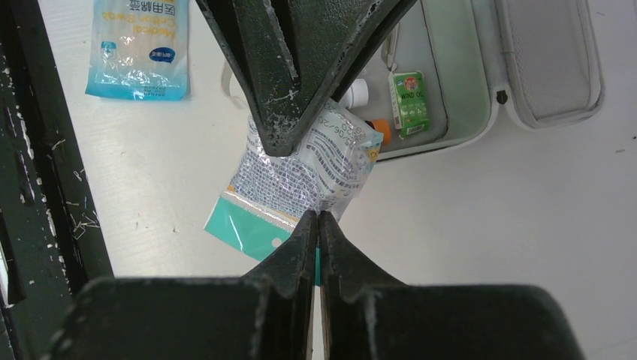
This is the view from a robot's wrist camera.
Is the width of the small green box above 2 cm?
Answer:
Yep.
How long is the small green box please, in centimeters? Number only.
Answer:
6.5
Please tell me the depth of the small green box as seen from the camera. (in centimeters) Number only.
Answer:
34.7
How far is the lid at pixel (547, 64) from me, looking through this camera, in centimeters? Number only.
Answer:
32.5
